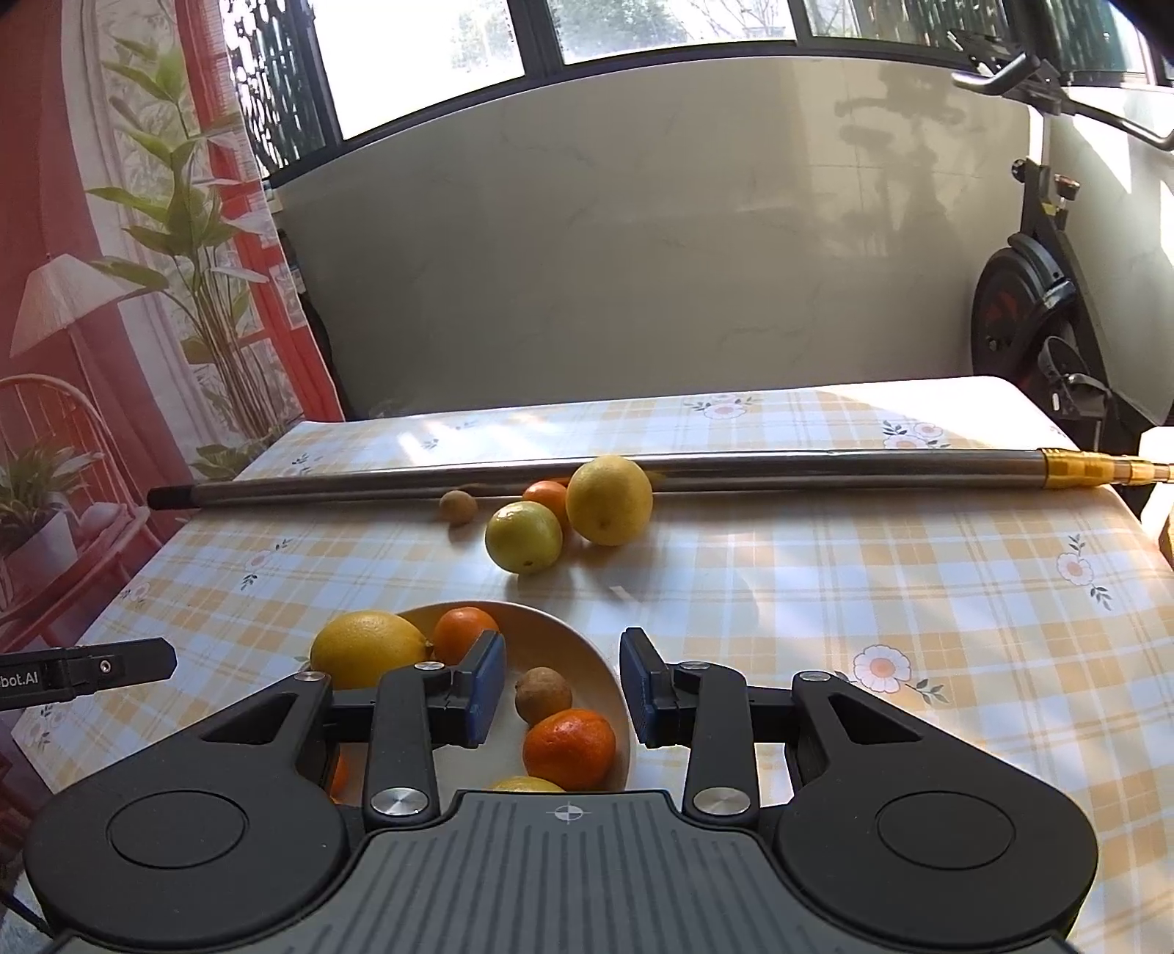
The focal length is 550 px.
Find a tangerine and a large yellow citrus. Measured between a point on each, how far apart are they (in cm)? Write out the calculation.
Tangerine: at (569, 750), depth ≈ 20.5 cm
Large yellow citrus: at (609, 492), depth ≈ 33.4 cm
Difference in the image plane ≈ 11.1 cm
Depth difference = 33.4 - 20.5 = 12.9 cm
Distance = √(difference in the image plane² + depth difference²) = √(11.1² + 12.9²) = 17.0 cm
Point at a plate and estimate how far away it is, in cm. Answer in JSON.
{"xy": [536, 637], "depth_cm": 28.3}
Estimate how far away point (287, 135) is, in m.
1.424
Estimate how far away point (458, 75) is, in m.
1.243
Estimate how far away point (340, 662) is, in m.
0.249
